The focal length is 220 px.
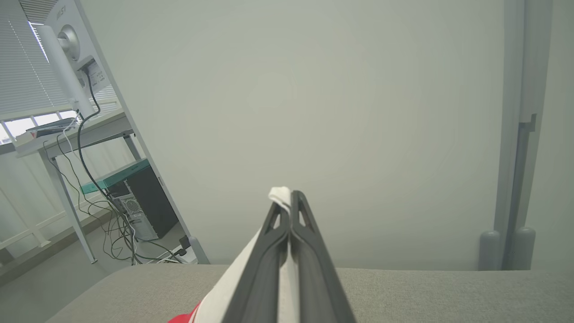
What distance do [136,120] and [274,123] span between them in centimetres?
41.5

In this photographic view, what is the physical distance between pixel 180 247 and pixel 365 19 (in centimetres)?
124.0

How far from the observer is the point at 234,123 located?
557 mm

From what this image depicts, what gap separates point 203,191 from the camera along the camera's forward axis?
2.260 ft

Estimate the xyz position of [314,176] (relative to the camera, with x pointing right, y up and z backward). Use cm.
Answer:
(7.4, -4.3, -56.7)

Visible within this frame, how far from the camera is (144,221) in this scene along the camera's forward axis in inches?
43.98

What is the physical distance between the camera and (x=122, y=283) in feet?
1.571

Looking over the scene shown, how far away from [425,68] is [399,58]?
52 mm

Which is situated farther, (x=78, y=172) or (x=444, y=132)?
(x=78, y=172)

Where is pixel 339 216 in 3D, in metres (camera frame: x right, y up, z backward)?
(0.147, -0.152, -0.594)

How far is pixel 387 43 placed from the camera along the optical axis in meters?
0.403

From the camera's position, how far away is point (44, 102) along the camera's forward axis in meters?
1.285

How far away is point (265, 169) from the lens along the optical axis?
59.7 cm

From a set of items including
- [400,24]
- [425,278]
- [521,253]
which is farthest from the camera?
[521,253]

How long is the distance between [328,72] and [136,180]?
3.542ft

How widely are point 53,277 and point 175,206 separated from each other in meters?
1.016

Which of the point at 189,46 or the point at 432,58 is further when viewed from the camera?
the point at 189,46

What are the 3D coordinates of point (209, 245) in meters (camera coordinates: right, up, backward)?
(-0.274, -0.311, -0.799)

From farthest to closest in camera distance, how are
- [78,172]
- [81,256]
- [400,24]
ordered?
[78,172]
[81,256]
[400,24]

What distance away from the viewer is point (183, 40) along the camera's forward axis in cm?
49.4

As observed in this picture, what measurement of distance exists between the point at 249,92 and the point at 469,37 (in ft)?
1.419

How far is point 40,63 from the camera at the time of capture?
1.267 metres

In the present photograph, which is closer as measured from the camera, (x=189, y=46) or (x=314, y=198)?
(x=189, y=46)
